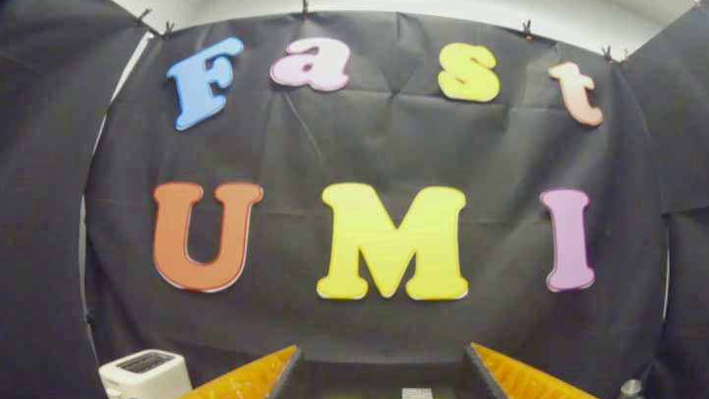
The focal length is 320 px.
(1) Please give distance of the white pop-up toaster at pixel <145, 376> from the spot at pixel <461, 233>.
Solution: Close to 79.1 cm.
(2) I want to know how far the white pop-up toaster at pixel <145, 376> is from the camera.
Solution: 40.6 cm from the camera.
(3) What's the distance to the spot at pixel <161, 327> from the camera position?
Solution: Close to 64.8 cm.
(4) checking depth order, the spot at pixel <173, 373> or the spot at pixel <630, 250> nearer the camera?
Solution: Pretty sure it's the spot at pixel <173, 373>.
(5) Camera distance of the spot at pixel <299, 209>?
Solution: About 73.9 cm from the camera.
(6) Check whether the spot at pixel <387, 42> lies at a greater depth than the spot at pixel <179, 298>. Answer yes or no.
Solution: yes
(7) What depth would a depth sensor at the camera report for the spot at pixel <461, 233>?
Solution: Roughly 70.9 cm from the viewpoint.
